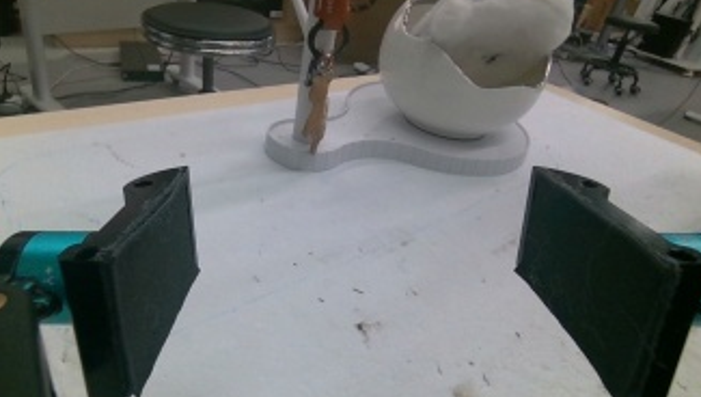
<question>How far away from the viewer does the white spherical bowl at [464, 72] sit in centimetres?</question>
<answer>About 36.7 centimeters from the camera.</answer>
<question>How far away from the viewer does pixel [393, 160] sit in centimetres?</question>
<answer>About 37.1 centimeters from the camera.</answer>
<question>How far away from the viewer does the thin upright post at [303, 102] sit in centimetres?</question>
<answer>About 32.8 centimeters from the camera.</answer>
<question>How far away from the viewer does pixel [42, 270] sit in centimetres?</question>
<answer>About 7.2 centimeters from the camera.</answer>
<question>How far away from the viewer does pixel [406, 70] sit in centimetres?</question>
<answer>About 36.1 centimeters from the camera.</answer>
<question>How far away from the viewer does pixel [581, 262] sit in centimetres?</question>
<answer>About 9.0 centimeters from the camera.</answer>
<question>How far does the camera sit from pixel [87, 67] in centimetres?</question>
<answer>Pixel [87, 67] sits about 196.0 centimeters away.</answer>
